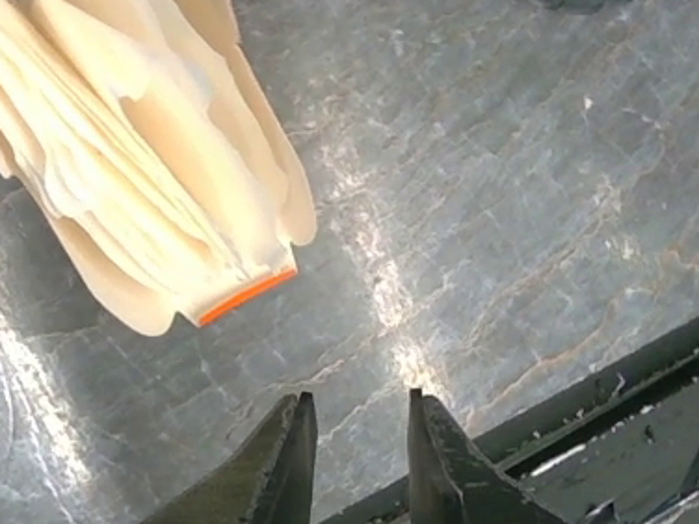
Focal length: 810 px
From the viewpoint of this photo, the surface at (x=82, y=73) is 19.3 centimetres away.
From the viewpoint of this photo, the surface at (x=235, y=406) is 33.0 centimetres away.
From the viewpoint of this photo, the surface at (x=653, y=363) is 40.2 centimetres away.
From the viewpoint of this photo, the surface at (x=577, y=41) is 35.4 centimetres away.
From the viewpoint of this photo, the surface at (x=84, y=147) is 19.3 centimetres away.
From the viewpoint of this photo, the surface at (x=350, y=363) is 34.4 centimetres away.
